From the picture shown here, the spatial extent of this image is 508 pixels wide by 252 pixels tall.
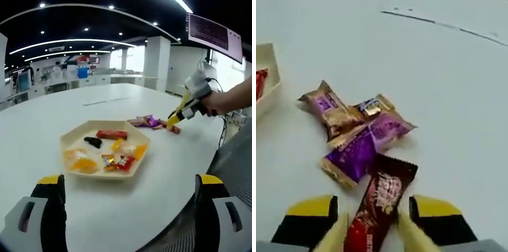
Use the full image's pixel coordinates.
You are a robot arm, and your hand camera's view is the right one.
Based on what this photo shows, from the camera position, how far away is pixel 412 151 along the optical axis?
0.593ft

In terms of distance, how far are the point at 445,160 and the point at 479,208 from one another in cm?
5.5

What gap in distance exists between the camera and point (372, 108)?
20.1 centimetres

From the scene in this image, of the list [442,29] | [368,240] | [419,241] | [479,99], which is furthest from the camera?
[442,29]

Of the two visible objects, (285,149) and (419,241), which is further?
(285,149)

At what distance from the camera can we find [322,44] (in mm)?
307

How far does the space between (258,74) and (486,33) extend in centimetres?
43.1

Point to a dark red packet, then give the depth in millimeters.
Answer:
(371, 231), 126 millimeters

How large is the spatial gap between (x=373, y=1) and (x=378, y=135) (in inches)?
17.93

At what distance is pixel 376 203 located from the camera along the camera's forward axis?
13.9 centimetres

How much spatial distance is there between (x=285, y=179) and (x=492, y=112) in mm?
231

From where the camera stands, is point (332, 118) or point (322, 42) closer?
point (332, 118)

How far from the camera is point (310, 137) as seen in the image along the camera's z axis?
188 mm

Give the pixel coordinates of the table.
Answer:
(502, 117)

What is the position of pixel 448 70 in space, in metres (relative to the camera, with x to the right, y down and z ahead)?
(0.094, -0.077, 0.262)

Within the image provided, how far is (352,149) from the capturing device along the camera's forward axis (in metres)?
0.16

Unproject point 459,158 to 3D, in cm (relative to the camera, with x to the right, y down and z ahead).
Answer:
(7.2, 3.1, 17.5)

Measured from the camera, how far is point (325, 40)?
0.32m

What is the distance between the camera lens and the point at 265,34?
0.35m
